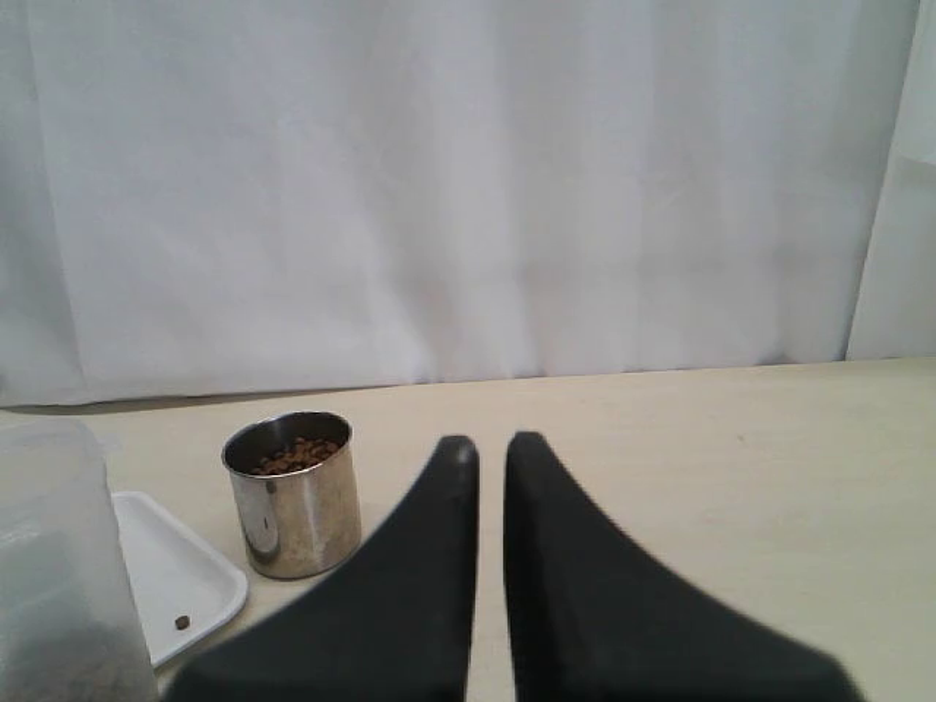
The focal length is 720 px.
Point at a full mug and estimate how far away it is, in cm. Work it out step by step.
Position in the image: (293, 496)
Opposite edges: (238, 511), (356, 480)
Size in pixels = √((356 - 238)² + (511 - 480)²) = 122 px
Real size ≈ 7.6 cm
Depth = focal length × real size / size in pixels = 720 × 7.6 / 122 = 44.9 cm
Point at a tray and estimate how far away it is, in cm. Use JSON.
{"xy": [176, 565], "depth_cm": 48.8}
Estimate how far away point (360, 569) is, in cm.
7.4
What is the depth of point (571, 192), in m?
0.682
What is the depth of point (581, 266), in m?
0.711
